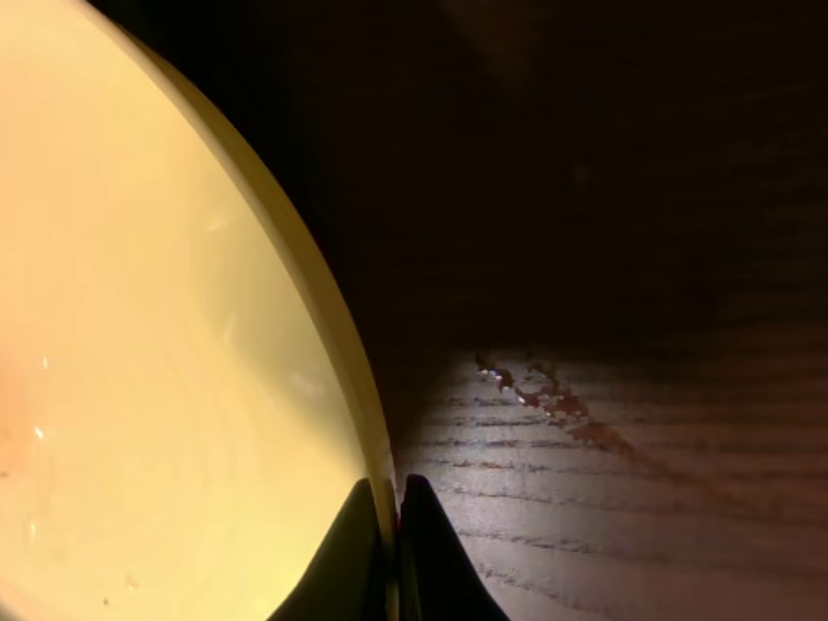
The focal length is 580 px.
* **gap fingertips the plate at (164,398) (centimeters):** 5.2
